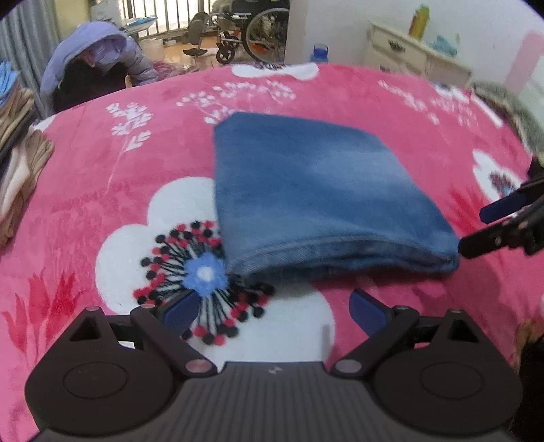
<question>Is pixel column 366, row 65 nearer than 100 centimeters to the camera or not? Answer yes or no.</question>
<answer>No</answer>
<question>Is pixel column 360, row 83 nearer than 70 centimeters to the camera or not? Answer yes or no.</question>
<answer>Yes</answer>
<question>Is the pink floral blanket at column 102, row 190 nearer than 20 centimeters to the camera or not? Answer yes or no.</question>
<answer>No</answer>
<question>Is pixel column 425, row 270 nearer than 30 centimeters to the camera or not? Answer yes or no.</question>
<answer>Yes</answer>
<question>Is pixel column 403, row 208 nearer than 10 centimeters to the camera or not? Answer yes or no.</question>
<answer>No</answer>
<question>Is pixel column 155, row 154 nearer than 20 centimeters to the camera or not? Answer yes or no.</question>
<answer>No</answer>
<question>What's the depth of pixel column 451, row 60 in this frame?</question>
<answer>89.3 centimeters</answer>
